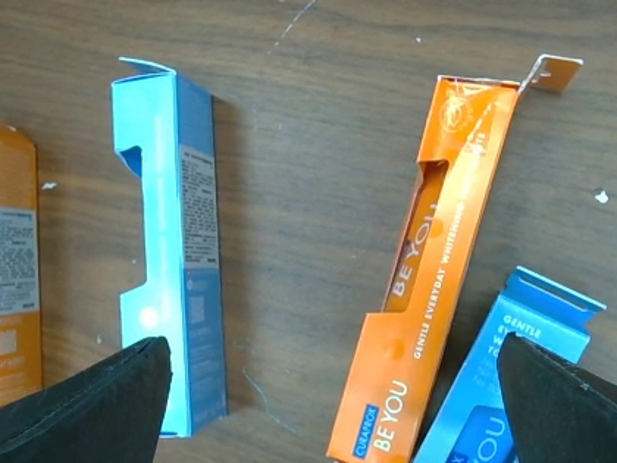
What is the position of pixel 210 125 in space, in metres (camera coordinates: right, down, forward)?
(-0.047, -0.051, 0.287)

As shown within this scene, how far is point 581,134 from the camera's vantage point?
0.238m

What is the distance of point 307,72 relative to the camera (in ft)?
0.912

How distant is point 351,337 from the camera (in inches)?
10.38

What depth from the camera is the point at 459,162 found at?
0.216 meters

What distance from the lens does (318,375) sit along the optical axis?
26.8cm

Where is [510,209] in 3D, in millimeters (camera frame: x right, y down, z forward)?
(86, -9, 245)

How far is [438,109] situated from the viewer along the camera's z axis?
0.221m

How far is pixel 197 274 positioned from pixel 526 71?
168 millimetres

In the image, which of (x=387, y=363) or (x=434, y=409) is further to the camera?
(x=434, y=409)

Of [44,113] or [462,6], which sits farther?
[44,113]

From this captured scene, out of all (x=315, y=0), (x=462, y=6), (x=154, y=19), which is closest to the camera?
(x=462, y=6)

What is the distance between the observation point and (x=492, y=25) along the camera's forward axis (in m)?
0.252

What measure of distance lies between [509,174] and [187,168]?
0.140 m

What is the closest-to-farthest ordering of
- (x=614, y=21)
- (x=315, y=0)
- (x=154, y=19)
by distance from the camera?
(x=614, y=21) → (x=315, y=0) → (x=154, y=19)

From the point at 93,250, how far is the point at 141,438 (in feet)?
0.661

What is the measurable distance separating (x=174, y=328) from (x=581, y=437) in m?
0.188

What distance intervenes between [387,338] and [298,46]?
0.145 meters

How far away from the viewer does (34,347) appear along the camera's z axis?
0.310 meters

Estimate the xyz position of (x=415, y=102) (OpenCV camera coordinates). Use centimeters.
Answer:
(4.8, -5.7, 26.1)

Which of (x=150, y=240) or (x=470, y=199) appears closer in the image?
(x=470, y=199)

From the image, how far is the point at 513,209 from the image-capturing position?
24.5cm

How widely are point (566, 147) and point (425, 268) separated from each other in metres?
0.083
